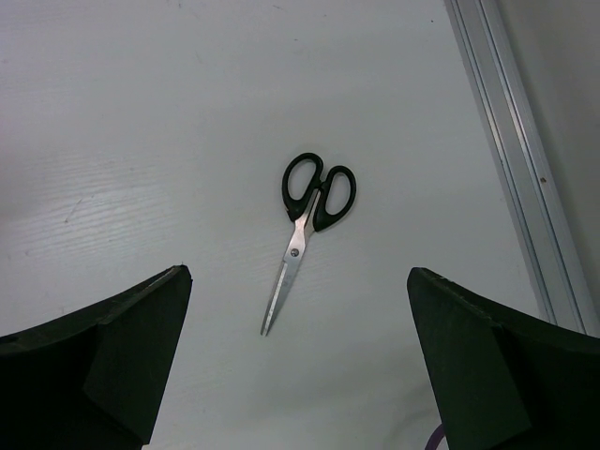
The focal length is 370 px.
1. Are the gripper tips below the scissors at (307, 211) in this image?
yes
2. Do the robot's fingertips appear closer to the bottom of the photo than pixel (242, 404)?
no
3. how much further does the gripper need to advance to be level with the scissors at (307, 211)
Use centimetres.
~13.2 centimetres
